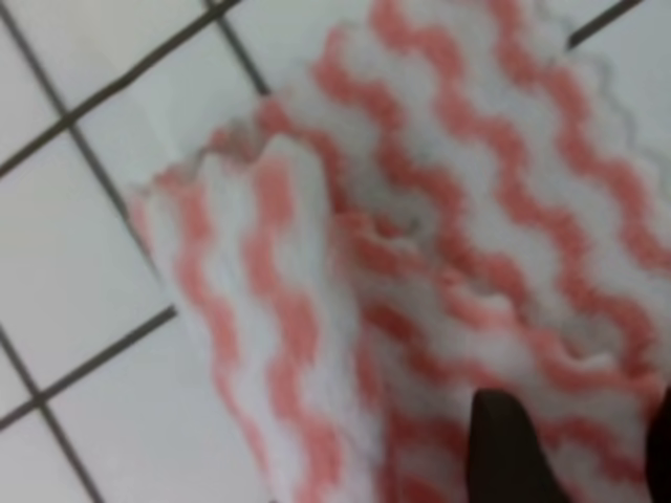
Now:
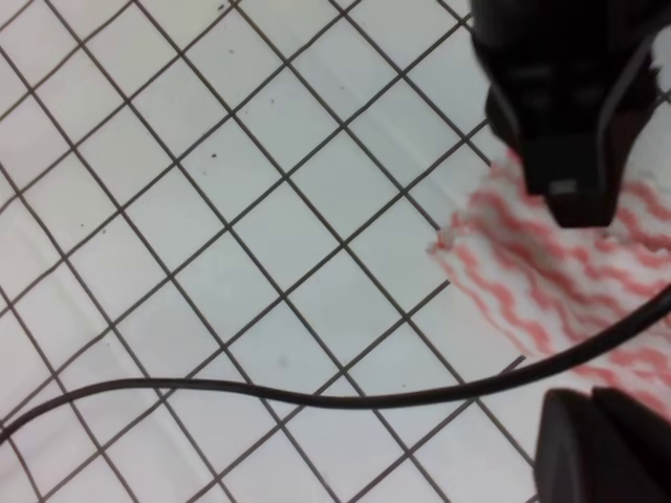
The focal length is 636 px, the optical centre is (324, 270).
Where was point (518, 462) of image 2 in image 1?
out of view
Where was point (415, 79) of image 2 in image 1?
out of view
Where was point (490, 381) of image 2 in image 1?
out of view
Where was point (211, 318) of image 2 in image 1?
out of view
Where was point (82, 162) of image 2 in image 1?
out of view
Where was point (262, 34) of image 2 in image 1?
out of view
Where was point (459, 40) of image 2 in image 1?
out of view
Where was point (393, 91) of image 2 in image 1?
out of view
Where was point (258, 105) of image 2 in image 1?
out of view
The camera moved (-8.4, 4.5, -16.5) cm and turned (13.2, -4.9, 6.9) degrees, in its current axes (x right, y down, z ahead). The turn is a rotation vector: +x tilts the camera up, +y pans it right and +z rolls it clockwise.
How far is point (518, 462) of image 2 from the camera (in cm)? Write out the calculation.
Match in image 1: out of view, so can't triangulate
Estimated depth ~ 28.4 cm
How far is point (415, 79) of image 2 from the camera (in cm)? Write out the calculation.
Match in image 1: out of view, so can't triangulate
Estimated depth ~ 32.7 cm
